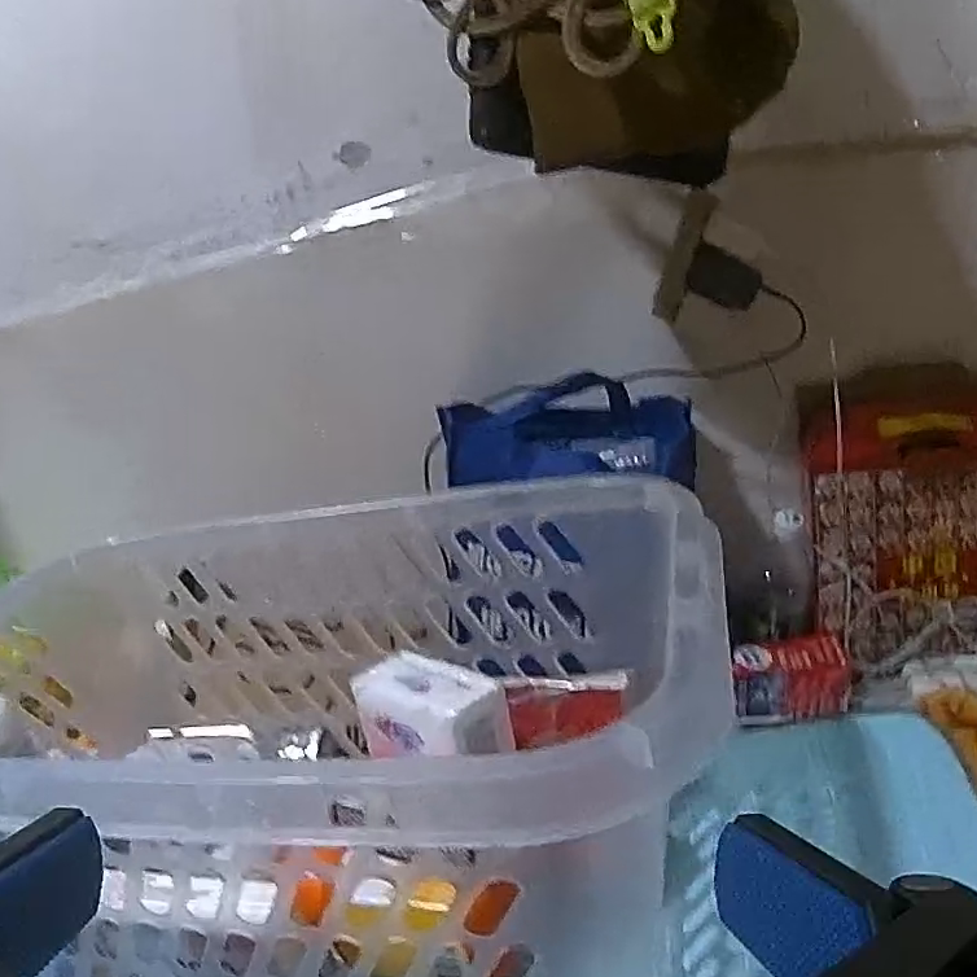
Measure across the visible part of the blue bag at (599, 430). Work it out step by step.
Physical span ≈ 26.5 cm
Edges: (439, 429), (697, 432)
Span in pixels = √((697 - 439)² + (432 - 429)²) = 258 px
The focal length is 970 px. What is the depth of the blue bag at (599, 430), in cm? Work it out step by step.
Distance from the camera = focal length · physical span / span in pixels = 970 · 26.5 / 258 = 99.6 cm
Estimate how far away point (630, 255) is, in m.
0.919
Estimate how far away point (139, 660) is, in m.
0.430
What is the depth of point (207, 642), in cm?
42.0
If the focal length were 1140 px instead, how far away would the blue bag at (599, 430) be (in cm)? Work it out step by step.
Distance from the camera = focal length · physical span / span in pixels = 1140 · 26.5 / 258 = 117.1 cm
